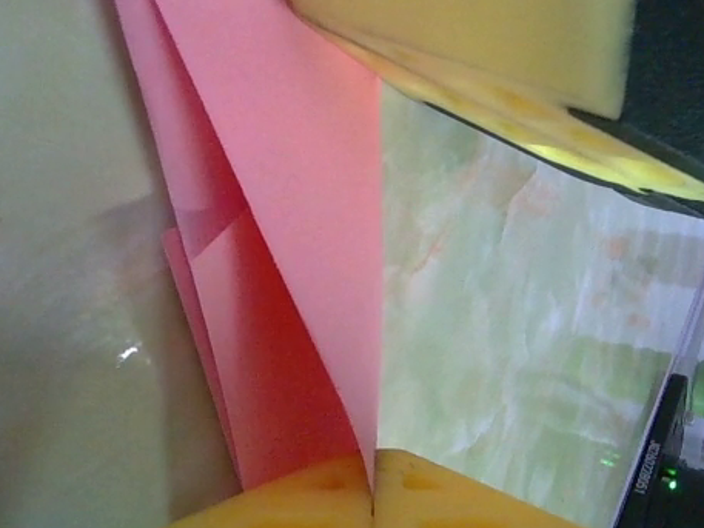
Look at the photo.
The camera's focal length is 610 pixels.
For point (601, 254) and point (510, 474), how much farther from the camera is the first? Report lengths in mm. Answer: 50 mm
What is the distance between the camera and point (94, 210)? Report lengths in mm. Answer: 60 mm
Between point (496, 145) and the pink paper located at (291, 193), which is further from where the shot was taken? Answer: point (496, 145)
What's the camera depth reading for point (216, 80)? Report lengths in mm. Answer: 66 mm
